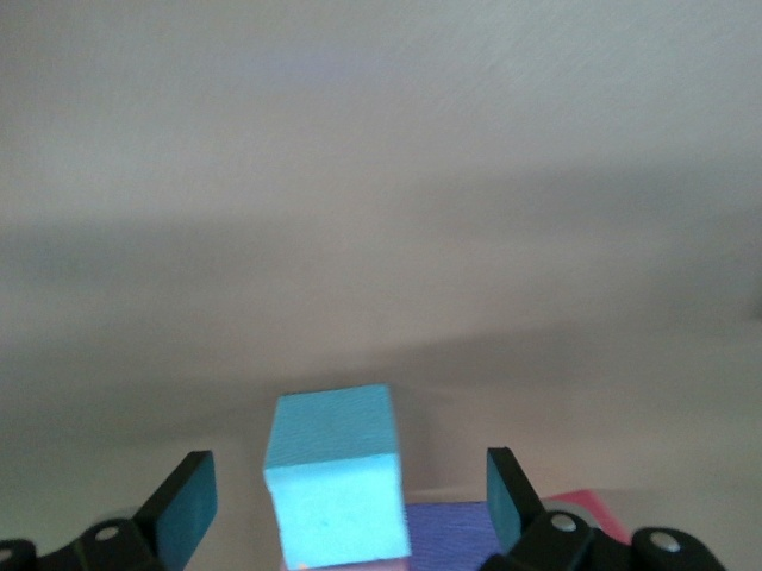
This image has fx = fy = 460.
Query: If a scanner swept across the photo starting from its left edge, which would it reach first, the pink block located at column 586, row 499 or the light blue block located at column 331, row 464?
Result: the light blue block
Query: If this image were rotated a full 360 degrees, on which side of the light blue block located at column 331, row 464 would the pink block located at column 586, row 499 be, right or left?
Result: right
